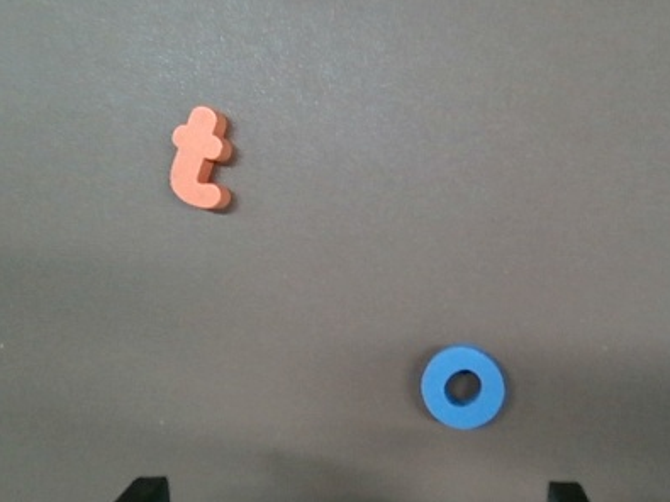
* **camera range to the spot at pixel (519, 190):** 196 mm
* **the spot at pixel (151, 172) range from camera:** 220 mm
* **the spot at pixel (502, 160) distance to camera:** 197 mm
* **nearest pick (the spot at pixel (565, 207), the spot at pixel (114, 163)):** the spot at pixel (565, 207)
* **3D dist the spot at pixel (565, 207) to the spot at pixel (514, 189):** 16 mm
